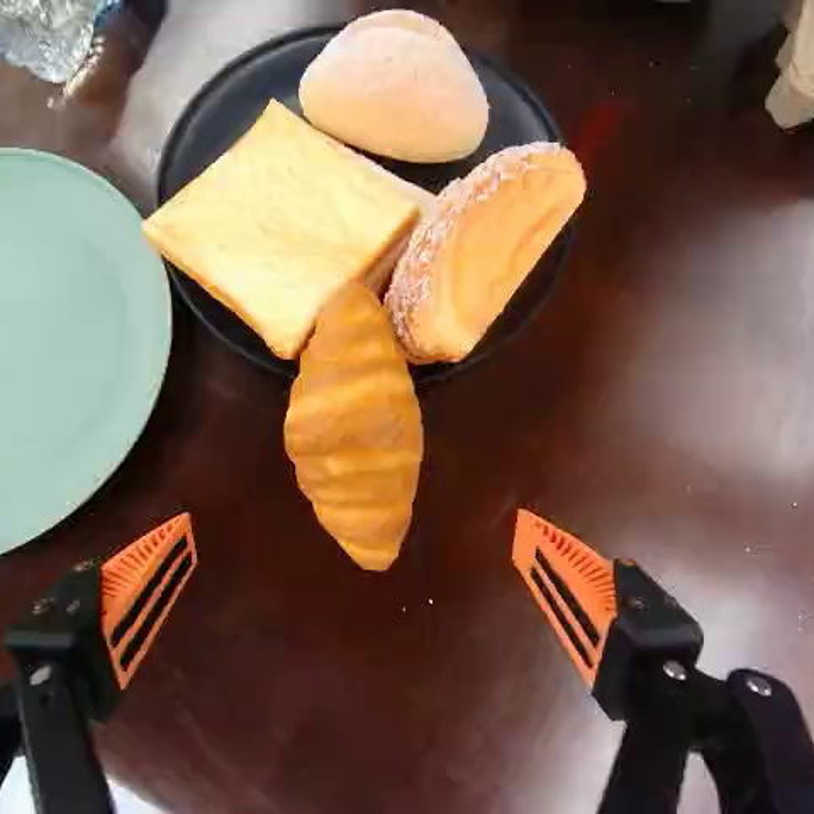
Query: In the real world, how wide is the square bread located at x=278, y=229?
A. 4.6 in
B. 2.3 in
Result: A
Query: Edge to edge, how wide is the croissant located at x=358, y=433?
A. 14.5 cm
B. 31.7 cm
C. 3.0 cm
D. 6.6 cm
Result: D
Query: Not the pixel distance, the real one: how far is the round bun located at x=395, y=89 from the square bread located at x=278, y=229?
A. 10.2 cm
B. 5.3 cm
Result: A
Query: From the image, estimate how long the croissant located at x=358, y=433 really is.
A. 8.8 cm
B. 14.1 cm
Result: B
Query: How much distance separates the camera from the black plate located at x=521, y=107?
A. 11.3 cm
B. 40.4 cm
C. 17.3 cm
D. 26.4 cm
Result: D
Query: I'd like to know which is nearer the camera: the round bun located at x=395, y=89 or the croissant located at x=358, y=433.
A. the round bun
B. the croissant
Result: B
